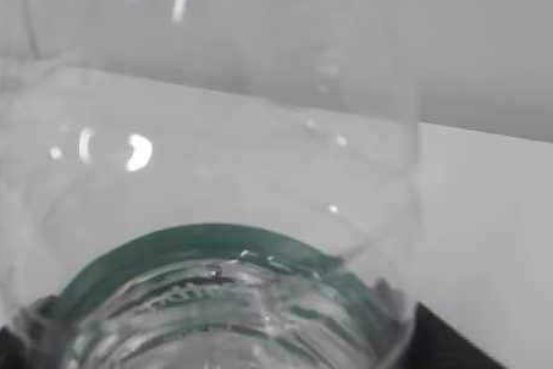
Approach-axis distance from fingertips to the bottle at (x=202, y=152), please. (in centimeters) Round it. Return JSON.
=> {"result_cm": 20}
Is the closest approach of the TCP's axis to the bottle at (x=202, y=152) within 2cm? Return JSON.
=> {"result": false}
